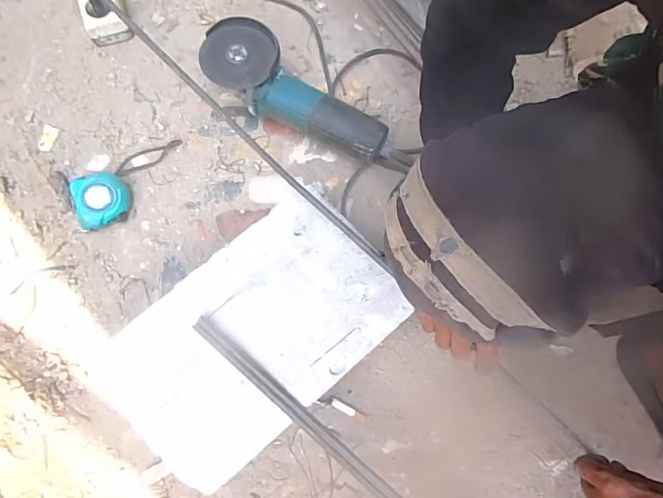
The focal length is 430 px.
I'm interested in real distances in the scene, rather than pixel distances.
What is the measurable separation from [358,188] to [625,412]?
1.517ft

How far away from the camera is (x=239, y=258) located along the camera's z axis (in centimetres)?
49.2

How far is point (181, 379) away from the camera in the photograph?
46.7 centimetres

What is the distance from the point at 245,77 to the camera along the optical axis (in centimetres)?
55.9

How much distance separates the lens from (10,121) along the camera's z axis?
0.636 meters

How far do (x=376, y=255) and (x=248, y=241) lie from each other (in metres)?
0.148

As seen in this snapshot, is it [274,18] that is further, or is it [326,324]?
[274,18]

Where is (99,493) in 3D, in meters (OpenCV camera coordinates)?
(-0.280, 0.296, 0.518)

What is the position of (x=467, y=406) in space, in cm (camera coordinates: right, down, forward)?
(17.7, 20.6, 55.9)

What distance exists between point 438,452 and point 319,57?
0.590 meters

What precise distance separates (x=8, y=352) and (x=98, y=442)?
0.169 metres

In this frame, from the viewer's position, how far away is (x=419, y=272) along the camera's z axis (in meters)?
0.235

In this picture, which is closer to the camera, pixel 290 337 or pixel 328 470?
pixel 290 337

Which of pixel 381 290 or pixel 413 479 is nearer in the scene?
pixel 381 290

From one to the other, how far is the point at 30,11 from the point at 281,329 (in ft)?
2.173

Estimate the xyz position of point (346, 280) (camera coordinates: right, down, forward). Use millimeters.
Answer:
(17, 37, 492)

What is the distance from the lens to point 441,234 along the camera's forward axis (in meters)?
0.220

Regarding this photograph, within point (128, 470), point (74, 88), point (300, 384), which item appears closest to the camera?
point (300, 384)

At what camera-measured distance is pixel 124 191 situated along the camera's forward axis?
59.1cm

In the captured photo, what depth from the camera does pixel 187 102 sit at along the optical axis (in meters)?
0.643

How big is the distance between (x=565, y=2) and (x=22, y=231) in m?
0.679

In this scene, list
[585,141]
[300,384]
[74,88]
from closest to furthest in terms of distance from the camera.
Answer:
1. [585,141]
2. [300,384]
3. [74,88]

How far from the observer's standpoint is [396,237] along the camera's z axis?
0.243 metres
